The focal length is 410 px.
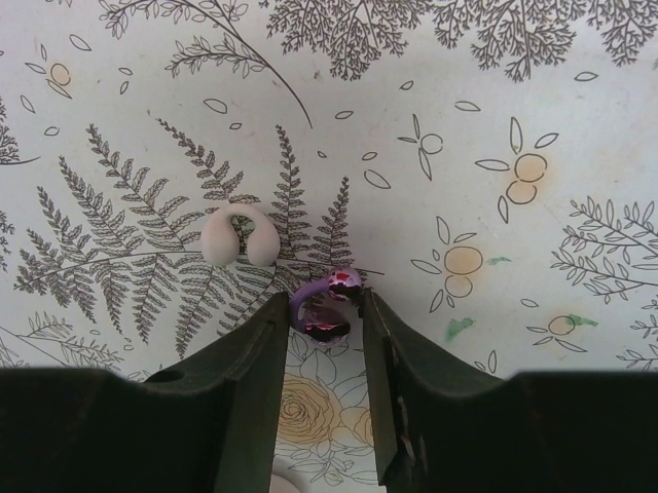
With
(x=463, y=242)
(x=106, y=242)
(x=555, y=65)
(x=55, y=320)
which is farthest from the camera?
(x=55, y=320)

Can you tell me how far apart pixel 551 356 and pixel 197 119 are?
15.3 centimetres

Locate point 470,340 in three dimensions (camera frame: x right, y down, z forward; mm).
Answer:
(53, 34, 151)

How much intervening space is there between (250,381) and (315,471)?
13.6cm

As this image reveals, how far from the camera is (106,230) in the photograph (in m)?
0.161

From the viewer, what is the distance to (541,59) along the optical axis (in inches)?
4.53

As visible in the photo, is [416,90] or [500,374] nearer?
[416,90]

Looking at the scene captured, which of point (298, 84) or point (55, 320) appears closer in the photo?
point (298, 84)

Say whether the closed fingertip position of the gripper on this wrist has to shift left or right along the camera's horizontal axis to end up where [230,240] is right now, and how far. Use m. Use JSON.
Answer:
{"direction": "left", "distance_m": 0.034}

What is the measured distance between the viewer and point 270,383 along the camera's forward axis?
0.339 feet

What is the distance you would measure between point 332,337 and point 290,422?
57 millimetres

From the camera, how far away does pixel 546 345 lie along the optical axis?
5.75 inches

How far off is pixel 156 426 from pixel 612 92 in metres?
0.139

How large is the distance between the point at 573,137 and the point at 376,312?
0.261 feet

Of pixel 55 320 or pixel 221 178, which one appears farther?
pixel 55 320

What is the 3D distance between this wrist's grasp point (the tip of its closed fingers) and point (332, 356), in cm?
2.8

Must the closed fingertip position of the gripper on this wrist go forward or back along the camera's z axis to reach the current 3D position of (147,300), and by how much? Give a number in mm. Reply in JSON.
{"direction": "forward", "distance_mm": 21}

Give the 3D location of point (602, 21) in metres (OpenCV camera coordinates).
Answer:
(0.075, -0.063, 0.109)

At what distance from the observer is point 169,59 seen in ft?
0.436

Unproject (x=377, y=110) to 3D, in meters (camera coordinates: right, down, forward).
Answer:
(0.015, -0.045, 0.128)

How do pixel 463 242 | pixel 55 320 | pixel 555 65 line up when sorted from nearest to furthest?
1. pixel 555 65
2. pixel 463 242
3. pixel 55 320

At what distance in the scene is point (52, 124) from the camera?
0.489 ft

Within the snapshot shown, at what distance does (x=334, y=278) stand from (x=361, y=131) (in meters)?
0.051

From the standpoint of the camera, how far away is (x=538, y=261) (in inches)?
5.35

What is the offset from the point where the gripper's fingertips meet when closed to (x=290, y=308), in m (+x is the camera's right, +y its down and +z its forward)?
(-0.013, 0.002, -0.001)

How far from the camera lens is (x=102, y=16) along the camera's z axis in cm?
13.2

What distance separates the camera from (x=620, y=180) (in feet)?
0.402
